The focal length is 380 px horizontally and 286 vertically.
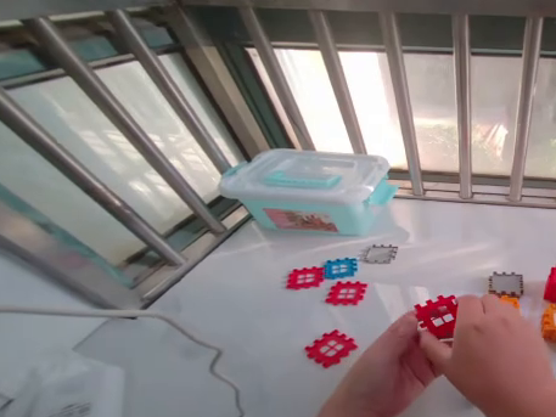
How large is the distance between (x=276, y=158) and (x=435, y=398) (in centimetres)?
59.7

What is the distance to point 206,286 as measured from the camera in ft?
2.42

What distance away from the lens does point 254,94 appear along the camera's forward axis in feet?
2.75

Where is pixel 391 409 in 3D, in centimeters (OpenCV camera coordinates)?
(9.6, 27.3, 37.2)

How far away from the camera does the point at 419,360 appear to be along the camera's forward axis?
39.8 cm

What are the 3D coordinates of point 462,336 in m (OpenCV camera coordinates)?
(0.140, 0.146, 0.293)

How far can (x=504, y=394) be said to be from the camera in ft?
0.78

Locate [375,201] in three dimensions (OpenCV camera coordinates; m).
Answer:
(0.145, -0.021, 0.663)

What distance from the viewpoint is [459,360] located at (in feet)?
0.94

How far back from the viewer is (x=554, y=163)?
3.04m

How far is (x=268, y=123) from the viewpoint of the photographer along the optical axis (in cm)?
88.5

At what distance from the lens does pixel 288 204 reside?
704 millimetres

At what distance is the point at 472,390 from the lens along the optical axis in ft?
0.87
